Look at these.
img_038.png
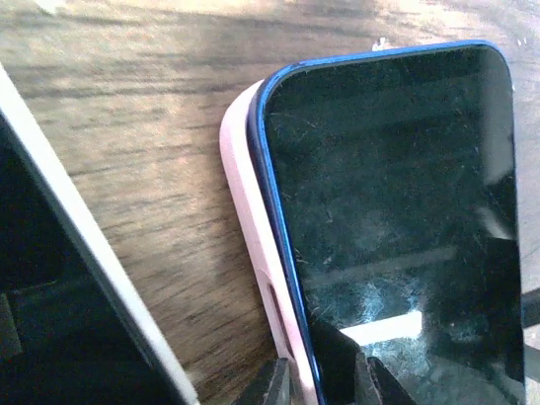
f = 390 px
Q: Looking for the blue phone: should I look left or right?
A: right
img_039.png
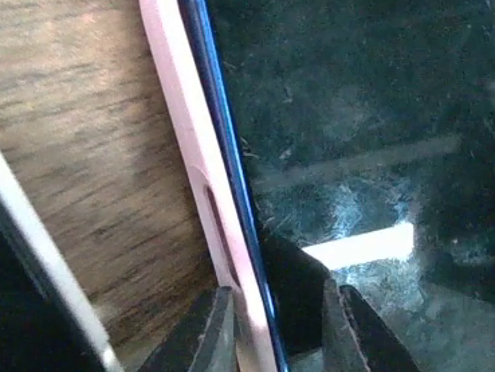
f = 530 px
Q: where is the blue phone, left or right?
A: right
